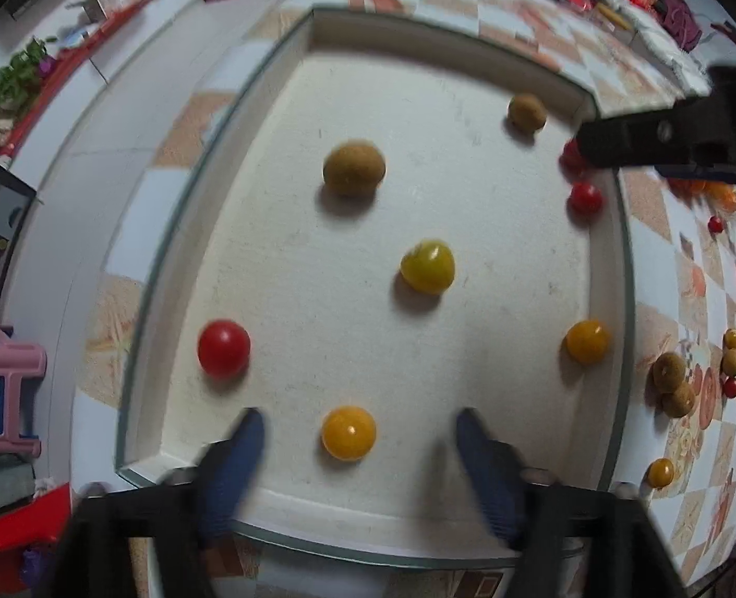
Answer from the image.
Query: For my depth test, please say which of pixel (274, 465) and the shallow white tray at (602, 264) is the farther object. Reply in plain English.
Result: The shallow white tray at (602, 264) lies farther out.
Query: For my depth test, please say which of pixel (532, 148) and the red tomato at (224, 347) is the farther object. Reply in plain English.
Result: Pixel (532, 148) lies farther out.
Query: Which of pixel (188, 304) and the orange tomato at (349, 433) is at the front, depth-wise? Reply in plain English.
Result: Going with the orange tomato at (349, 433).
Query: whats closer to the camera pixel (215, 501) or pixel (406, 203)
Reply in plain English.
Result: I'd say pixel (215, 501).
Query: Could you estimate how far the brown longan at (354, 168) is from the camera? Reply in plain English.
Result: The depth is 12.9 centimetres.
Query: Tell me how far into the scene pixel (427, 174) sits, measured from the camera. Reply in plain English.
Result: Depth: 15.5 centimetres.
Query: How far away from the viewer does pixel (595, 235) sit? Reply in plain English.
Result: Its depth is about 15.5 centimetres.
